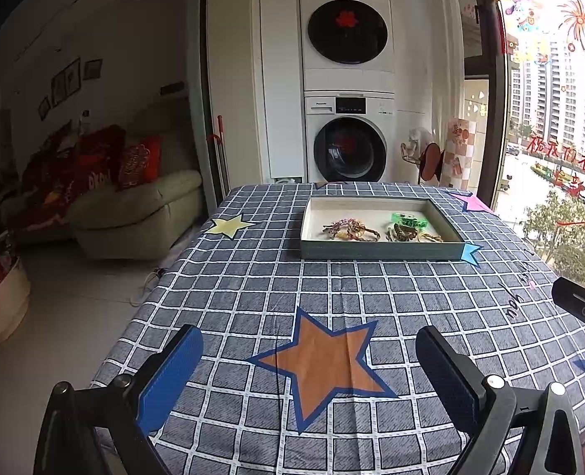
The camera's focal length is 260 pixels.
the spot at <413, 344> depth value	25.3 cm
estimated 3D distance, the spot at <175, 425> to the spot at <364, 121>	171.3 cm
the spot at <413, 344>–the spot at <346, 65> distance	162.6 cm
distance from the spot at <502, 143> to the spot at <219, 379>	160.6 cm
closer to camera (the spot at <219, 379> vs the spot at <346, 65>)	the spot at <219, 379>
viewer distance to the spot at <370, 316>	30.2 cm
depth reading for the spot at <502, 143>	99.2 cm
